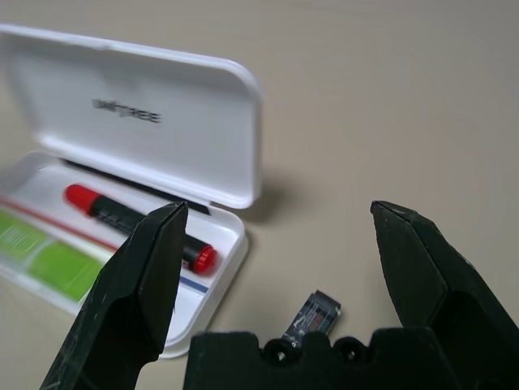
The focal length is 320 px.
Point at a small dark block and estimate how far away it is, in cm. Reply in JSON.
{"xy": [312, 318], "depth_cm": 15.6}
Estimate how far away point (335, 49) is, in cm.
35.7
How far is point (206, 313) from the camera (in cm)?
16.2
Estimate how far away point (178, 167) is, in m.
0.205
